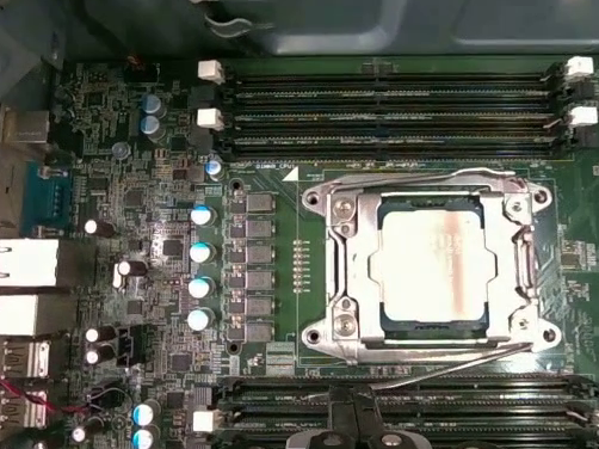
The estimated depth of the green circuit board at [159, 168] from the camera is 20.2 cm.
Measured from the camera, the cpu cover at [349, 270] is 18.6 cm away.
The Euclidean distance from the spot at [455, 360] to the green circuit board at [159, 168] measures 14.4 cm.
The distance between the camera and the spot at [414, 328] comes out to 18.5 cm.
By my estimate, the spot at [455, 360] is 18.3 cm from the camera.
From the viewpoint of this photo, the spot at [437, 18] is 17.7 cm away.
